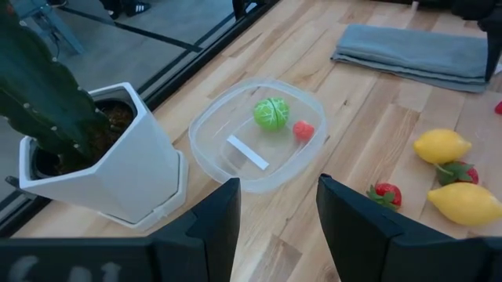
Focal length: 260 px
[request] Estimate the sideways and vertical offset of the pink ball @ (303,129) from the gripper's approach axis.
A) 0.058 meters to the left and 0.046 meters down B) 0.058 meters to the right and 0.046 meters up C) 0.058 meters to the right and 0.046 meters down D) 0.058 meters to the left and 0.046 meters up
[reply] C
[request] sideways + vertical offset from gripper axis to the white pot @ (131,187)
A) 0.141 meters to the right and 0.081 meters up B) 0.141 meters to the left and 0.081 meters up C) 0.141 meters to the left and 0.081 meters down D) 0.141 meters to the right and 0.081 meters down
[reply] C
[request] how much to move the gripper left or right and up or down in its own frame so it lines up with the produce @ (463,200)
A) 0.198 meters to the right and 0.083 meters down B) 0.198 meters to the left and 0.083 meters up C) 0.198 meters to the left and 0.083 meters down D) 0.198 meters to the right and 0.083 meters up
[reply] A
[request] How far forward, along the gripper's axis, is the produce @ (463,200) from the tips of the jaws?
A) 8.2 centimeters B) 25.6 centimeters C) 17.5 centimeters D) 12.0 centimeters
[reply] D
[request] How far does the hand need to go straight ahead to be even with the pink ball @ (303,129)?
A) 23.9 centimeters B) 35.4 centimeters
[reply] A
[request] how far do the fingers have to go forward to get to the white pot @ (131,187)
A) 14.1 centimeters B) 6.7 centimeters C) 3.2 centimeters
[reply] A
